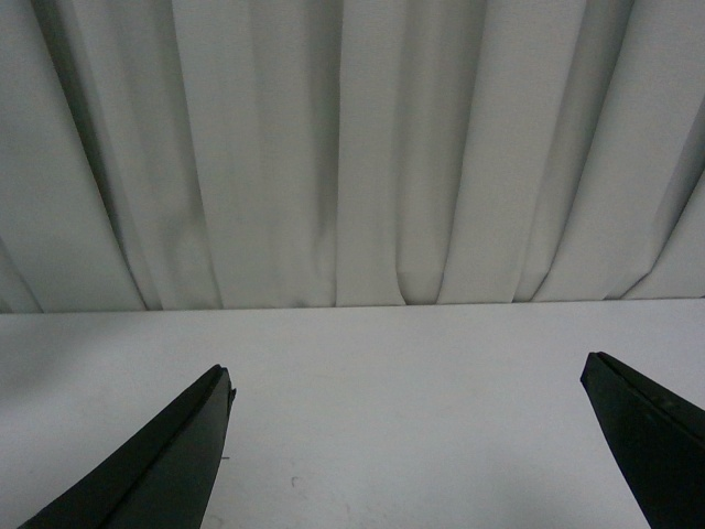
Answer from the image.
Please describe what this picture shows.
The picture shows an empty white surface in front of a pale pleated curtain, with two dark gripper fingers extending into view from the lower corners.
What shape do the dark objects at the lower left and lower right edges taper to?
A narrow, wedge-like point
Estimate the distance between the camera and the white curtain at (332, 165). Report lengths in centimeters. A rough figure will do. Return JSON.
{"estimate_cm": 44}
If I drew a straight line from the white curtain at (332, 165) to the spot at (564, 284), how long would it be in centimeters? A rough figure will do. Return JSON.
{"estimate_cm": 32}
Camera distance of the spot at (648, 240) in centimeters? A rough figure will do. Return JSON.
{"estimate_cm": 49}
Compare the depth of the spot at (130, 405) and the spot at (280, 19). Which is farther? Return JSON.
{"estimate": "spot at (130, 405)"}
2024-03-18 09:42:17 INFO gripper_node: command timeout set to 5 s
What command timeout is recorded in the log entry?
5 s
